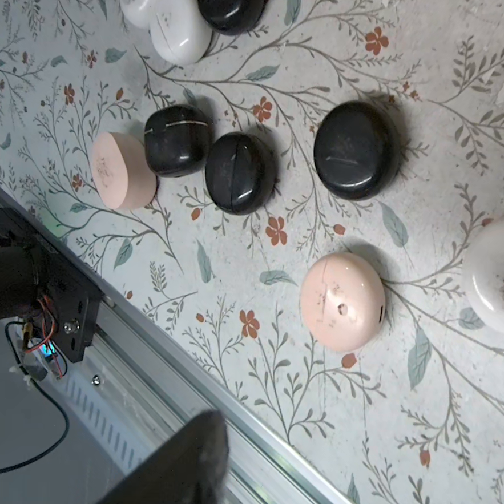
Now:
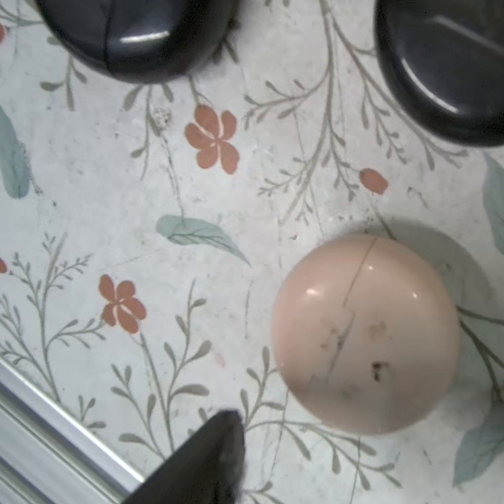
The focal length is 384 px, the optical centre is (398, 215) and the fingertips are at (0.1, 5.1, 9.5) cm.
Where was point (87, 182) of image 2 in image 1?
[232, 266]
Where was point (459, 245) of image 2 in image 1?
[379, 248]
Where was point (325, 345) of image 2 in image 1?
[319, 303]
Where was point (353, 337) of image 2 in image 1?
[328, 295]
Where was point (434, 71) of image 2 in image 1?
[336, 175]
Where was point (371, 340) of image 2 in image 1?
[335, 295]
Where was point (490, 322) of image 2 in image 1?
[403, 284]
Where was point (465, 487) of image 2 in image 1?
[417, 389]
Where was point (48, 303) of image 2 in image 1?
[220, 333]
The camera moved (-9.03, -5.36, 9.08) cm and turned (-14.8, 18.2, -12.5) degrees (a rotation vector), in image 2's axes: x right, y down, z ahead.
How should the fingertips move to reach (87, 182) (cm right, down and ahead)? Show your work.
Match in image 1: (232, 266)
Lens distortion: small, but non-square pixels can throw off triangulation
Estimated depth ≈ 12.0 cm
Right of the camera = (x − centre x) × depth ÷ focal length = (87 − 398) × 12.0 ÷ 384 = -9.7 cm
Down from the camera = (y − centre y) × depth ÷ focal length = (182 − 215) × 12.0 ÷ 384 = -1.0 cm
From the fingertips = (right, down, depth) − fingertips = (-9.7, -1.0, 12.0) − (0.1, 5.1, 9.5) = (-9.8, -6.1, 2.5) cm
Is that point where the fingertips would close? no
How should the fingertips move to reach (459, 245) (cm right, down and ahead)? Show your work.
Match in image 1: (379, 248)
Lens distortion: small
Without the rotation = (379, 248) rotated by (14.8, -18.2, 12.5) degrees = (253, 127)
Disparity in x = 253 − 459 = -206 px
Pixels from centre = 253 − 398 = -145 px
Depth = (focal length × move right − pixels from centre × move ahead) ÷ disparity = (384 × (-9.03) − (-145) × 9.08) ÷ (-206) = (-3467.52 − (-1316.6)) ÷ (-206) = -2150.92 ÷ (-206) = 10.4 cm
Right of the camera = (x − centre x) × depth ÷ focal length = (459 − 398) × 10.4 ÷ 384 = 1.7 cm
Down from the camera = (y − centre y) × depth ÷ focal length = (245 − 215) × 10.4 ÷ 384 = 0.8 cm
From the fingertips = (right, down, depth) − fingertips = (1.7, 0.8, 10.4) − (0.1, 5.1, 9.5) = (1.6, -4.3, 0.9) cm
Is that point where the fingertips would close? no
